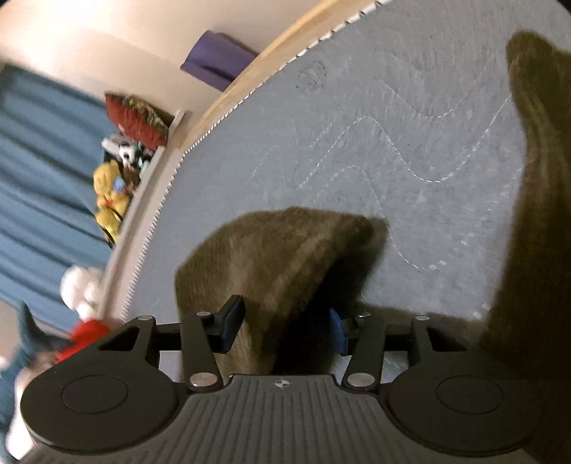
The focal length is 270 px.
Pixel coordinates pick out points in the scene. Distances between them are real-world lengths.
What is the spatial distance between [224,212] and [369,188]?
22.9cm

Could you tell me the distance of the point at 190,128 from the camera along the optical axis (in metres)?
1.005

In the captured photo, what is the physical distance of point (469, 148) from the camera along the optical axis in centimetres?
9.8

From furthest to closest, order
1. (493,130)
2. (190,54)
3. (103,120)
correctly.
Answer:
1. (103,120)
2. (190,54)
3. (493,130)

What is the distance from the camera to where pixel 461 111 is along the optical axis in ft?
0.346

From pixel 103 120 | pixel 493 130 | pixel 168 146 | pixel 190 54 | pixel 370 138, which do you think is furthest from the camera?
pixel 103 120

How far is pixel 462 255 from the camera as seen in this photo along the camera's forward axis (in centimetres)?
8.9

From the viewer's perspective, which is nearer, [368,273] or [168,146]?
[368,273]

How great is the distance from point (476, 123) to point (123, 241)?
3.662 feet

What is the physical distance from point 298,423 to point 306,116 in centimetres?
26.2

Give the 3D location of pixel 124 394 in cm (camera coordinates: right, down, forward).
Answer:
(-3.7, 3.5, 4.6)

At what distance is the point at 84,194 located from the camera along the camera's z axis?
4.074 feet

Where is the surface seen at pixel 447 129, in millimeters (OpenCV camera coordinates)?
(85, -59, 111)

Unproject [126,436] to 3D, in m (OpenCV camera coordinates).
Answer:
(-0.031, 0.038, 0.035)

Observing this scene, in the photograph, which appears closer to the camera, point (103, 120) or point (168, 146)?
point (168, 146)

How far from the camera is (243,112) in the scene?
0.482 metres

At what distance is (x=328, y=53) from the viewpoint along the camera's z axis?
26.6 cm

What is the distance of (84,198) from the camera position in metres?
1.245

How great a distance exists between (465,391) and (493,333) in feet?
0.128

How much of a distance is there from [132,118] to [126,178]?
29.1 cm

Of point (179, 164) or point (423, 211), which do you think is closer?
point (423, 211)

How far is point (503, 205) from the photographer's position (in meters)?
0.079

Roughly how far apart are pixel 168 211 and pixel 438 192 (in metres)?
0.818
